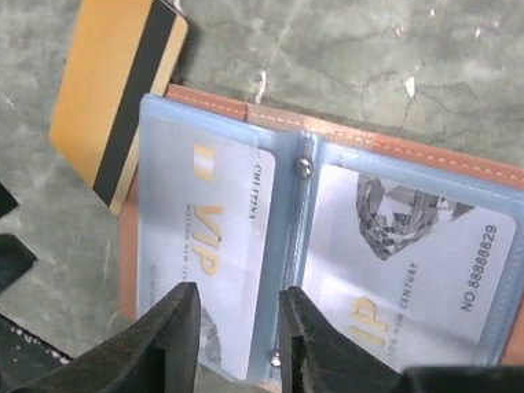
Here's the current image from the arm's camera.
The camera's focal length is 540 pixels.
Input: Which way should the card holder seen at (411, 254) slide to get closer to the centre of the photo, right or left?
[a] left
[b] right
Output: a
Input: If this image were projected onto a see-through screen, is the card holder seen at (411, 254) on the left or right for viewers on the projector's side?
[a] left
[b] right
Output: b
